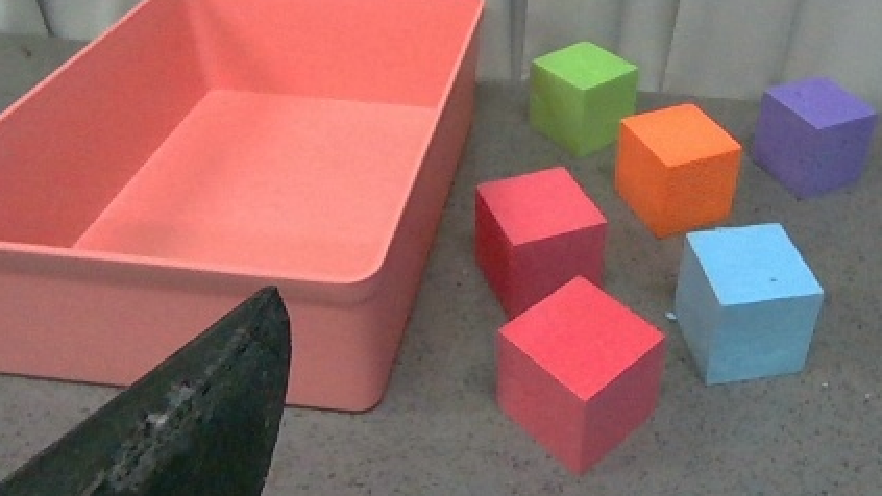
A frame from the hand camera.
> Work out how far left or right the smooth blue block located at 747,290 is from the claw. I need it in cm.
9.2 centimeters right
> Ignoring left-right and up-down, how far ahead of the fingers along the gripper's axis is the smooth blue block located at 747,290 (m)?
~0.264 meters
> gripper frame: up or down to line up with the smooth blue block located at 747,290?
down
